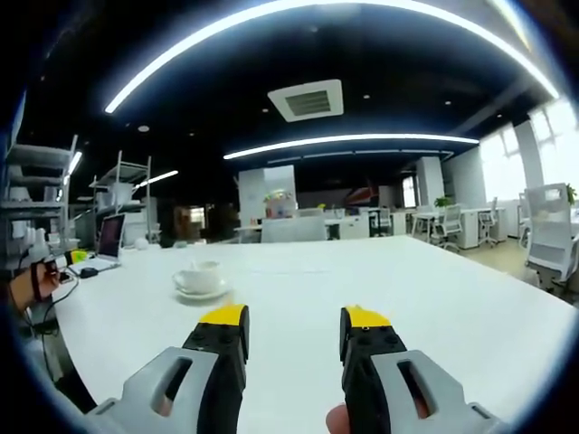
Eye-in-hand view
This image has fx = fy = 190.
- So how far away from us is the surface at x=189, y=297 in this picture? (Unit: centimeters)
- 33.8 cm
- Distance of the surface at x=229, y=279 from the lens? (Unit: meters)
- 0.515 m
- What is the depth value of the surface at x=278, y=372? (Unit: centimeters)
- 16.5 cm
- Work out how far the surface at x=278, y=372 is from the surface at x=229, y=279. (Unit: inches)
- 15.4 in
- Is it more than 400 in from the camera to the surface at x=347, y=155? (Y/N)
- N
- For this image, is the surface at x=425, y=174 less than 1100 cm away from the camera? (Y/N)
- Y
